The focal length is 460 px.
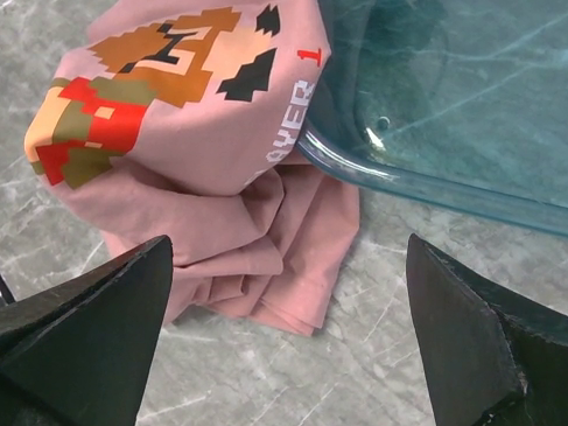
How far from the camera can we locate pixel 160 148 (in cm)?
22.6

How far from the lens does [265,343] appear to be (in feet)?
1.073

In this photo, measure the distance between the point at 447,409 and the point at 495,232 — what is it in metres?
0.216

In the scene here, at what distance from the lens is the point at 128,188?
239 millimetres

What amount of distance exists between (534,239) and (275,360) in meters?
0.190

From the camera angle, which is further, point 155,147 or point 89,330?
point 155,147

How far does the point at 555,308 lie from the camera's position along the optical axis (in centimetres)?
27.9

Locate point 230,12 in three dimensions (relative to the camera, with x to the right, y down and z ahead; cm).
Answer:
(-3.4, -12.6, 28.4)

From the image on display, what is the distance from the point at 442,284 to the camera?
0.108 meters

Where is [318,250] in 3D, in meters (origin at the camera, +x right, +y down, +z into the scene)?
(0.024, 0.025, 0.316)

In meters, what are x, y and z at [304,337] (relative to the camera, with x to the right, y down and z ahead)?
(0.015, 0.086, 0.320)

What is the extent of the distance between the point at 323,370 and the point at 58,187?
20.1cm

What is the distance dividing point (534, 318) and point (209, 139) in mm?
181

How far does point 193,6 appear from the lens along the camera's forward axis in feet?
0.988

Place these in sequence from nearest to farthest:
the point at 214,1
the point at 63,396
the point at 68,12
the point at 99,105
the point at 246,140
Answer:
the point at 63,396 → the point at 99,105 → the point at 246,140 → the point at 214,1 → the point at 68,12

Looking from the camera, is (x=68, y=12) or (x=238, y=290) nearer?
(x=238, y=290)

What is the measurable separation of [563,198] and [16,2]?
510 mm

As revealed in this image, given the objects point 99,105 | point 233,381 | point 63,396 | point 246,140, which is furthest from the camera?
point 233,381

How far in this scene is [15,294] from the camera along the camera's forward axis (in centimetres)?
39.3

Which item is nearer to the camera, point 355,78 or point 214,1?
point 214,1

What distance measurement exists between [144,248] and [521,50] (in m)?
0.296

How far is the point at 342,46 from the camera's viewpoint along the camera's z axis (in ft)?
1.128

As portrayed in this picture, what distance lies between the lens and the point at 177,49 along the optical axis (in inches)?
10.11
